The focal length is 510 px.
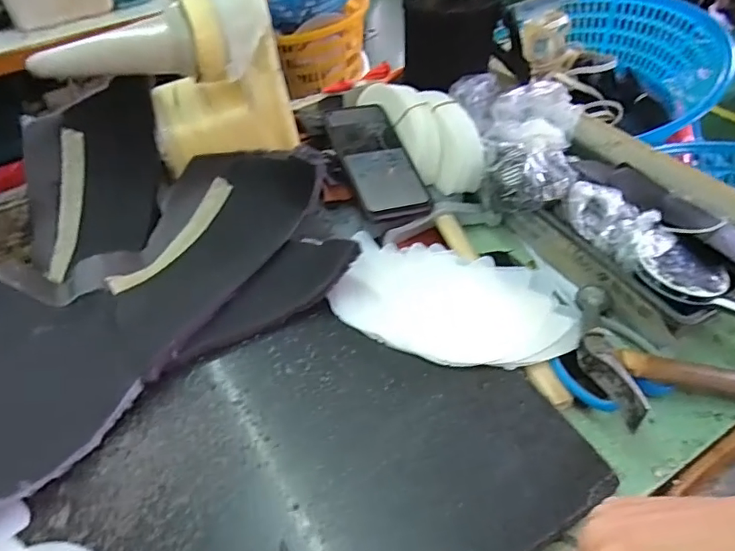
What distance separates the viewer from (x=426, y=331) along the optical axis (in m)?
0.43

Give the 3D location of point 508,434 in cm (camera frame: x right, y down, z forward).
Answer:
(10.4, 11.7, 37.6)

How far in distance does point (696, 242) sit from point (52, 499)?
1.800 feet

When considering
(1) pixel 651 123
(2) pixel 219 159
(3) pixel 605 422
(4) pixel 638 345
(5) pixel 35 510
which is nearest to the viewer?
(5) pixel 35 510

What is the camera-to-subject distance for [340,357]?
1.406 feet

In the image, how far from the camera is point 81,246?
0.54 meters

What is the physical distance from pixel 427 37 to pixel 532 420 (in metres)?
0.46

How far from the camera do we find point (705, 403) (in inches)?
16.35

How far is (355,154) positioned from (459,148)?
0.11 m

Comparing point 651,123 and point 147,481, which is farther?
point 651,123

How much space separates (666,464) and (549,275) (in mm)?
195

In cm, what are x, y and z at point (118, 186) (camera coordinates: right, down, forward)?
(-27.7, -9.9, 56.7)

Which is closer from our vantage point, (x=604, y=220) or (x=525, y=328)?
(x=525, y=328)

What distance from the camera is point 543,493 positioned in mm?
348

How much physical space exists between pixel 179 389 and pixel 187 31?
0.30 metres

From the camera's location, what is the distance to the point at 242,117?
1.579 ft

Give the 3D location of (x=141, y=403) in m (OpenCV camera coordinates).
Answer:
(-0.180, 0.102, 0.405)

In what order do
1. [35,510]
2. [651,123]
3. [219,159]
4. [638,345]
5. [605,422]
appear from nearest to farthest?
[35,510] → [605,422] → [638,345] → [219,159] → [651,123]

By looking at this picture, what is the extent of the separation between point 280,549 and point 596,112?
3.350 feet

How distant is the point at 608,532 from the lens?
0.17 m

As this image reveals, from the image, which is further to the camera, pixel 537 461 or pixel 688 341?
pixel 688 341

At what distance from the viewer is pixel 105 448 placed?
379 mm

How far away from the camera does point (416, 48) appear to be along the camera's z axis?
0.62 m
